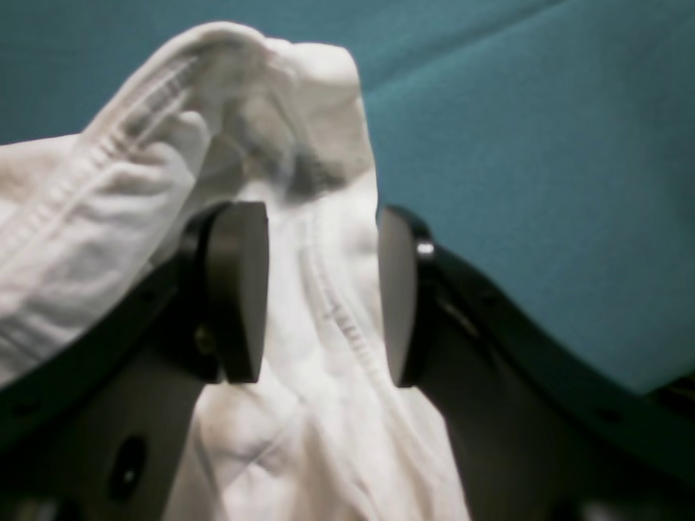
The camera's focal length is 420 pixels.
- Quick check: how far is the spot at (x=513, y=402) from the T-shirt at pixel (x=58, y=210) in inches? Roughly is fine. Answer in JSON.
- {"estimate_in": 5}
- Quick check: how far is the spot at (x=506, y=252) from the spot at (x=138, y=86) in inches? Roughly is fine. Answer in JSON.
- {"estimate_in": 6}
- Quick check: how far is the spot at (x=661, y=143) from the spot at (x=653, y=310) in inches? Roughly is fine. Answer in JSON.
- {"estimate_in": 3}
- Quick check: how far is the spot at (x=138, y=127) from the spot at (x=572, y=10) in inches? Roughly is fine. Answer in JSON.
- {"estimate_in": 8}
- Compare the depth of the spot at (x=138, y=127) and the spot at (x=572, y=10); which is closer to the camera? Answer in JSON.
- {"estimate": "spot at (x=138, y=127)"}
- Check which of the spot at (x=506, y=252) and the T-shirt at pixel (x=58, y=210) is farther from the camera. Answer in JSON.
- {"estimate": "spot at (x=506, y=252)"}
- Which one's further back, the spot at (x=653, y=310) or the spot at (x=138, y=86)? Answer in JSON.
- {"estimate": "spot at (x=653, y=310)"}
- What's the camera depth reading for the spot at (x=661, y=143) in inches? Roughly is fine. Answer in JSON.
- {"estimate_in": 8}
